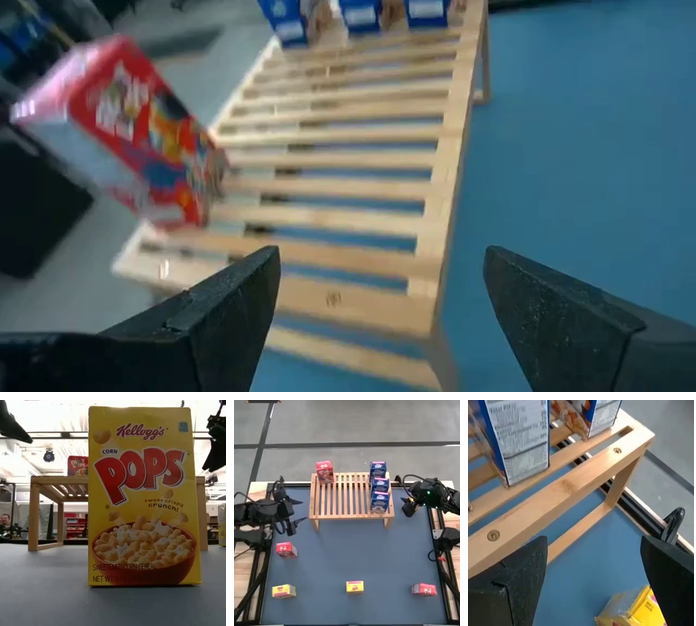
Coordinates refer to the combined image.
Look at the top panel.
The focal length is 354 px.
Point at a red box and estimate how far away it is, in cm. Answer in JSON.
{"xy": [120, 130], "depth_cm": 21.2}
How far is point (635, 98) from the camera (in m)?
0.42
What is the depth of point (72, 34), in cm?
313.1
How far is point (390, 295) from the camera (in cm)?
18.7
